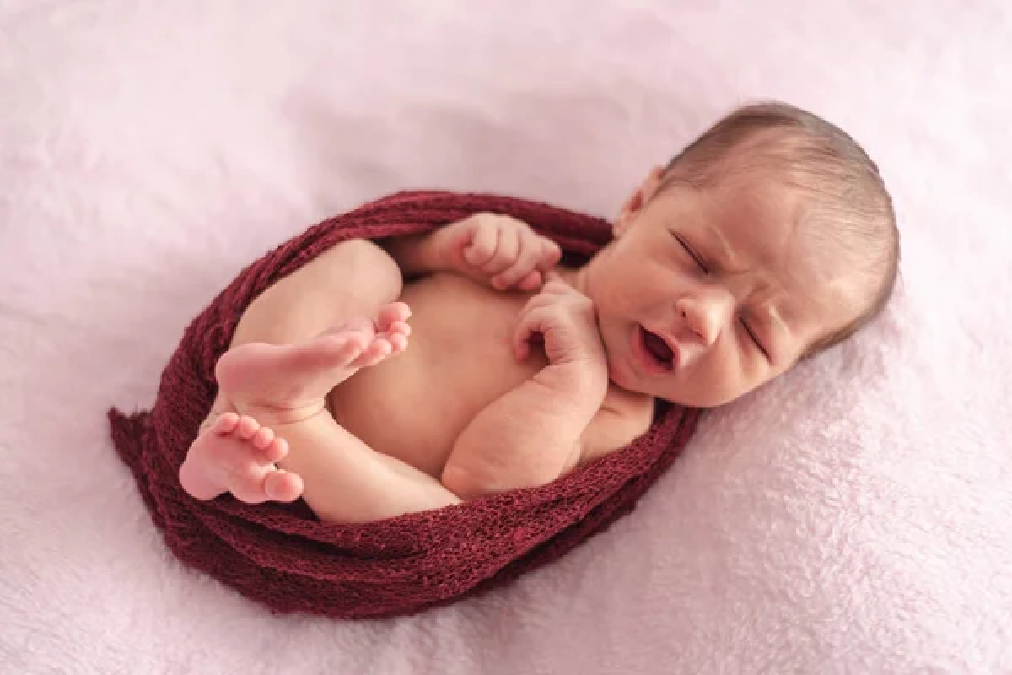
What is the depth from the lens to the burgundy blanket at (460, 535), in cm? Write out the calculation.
Opposite edges: (120, 459), (609, 222)
Actual span across the line of sight: about 20.4 cm
Span in the image = sqrt((609 - 120)^2 + (459 - 222)^2) = 543 px
Focal length: about 1790 px
Distance from the camera = focal length * actual span / span in the image = 1790 * 20.4 / 543 = 67.2 cm
